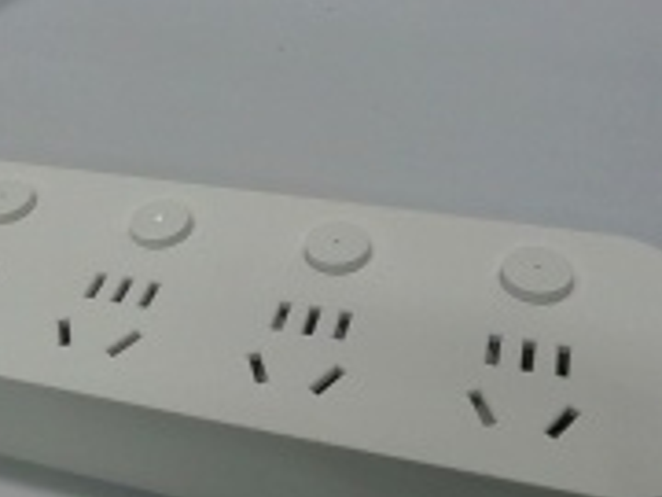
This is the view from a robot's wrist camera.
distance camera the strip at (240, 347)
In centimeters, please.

Around 15.4 cm.

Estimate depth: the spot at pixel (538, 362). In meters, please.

Around 0.151 m.

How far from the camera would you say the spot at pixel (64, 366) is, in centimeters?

Around 15.3 cm.

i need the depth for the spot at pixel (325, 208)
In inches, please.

Around 7.4 in.

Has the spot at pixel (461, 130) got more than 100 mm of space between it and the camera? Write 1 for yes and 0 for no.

1

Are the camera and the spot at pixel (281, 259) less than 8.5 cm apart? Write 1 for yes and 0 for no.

0

